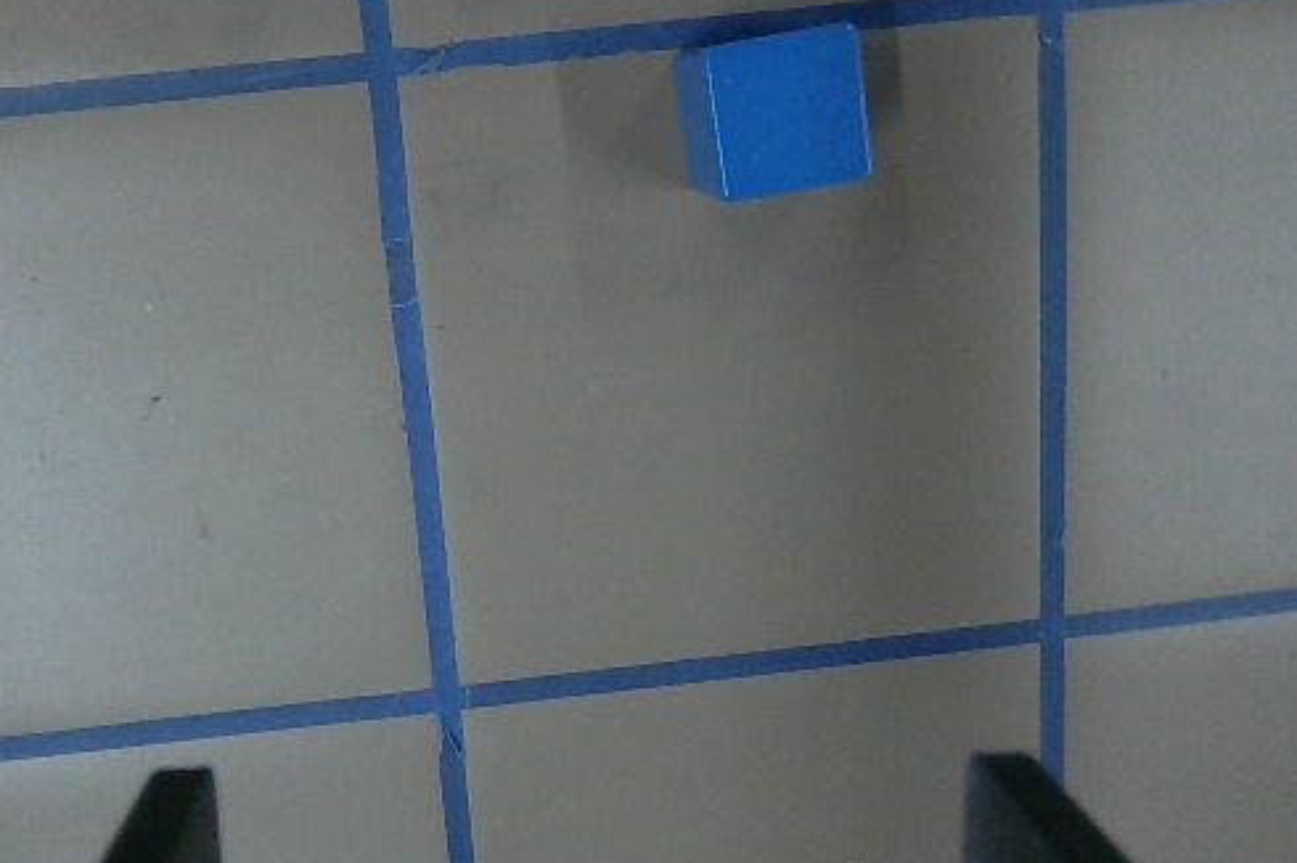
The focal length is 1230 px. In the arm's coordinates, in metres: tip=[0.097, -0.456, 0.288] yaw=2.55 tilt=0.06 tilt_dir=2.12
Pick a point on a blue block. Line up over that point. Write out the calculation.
Blue block: at (771, 107)
Going straight down, the gripper lands at: (487, 403)
Error right in the image ≈ 0.088 m
Error up in the image ≈ 0.102 m
Image right, in the arm's axes = (cos(yaw), sin(yaw)) = (cos(2.55), sin(2.55)) = (-0.830, 0.558)
Image up, in the arm's axes = (-sin(yaw), cos(yaw)) = (-0.558, -0.830)
Move = error right * image right + error up * image up = 0.088 * (-0.830, 0.558) + 0.102 * (-0.558, -0.830) = (-0.130, -0.036) m
Goal = tip + move = (0.097, -0.456) + (-0.130, -0.036) = (-0.033, -0.492) m
Length of the move = sqrt((-0.130)^2 + (-0.036)^2) = 0.135 m
Lined up before moving (within 0.02 m)? 0.135 >= 0.02, so no
